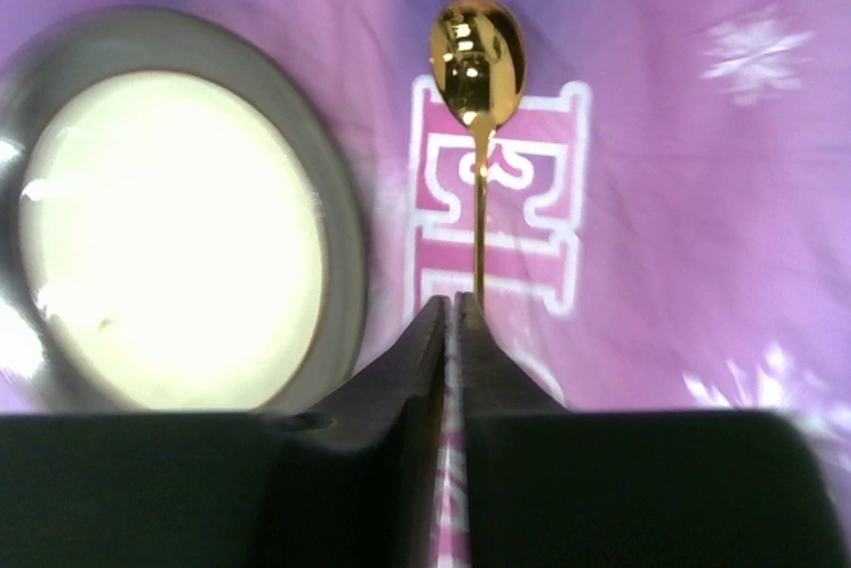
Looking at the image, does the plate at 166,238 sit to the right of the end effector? no
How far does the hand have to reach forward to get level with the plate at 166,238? about 4.6 in
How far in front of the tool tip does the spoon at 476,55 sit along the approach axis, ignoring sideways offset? about 5.5 in
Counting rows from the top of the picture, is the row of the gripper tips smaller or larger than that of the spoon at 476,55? larger
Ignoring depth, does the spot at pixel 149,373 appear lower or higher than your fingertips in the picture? lower
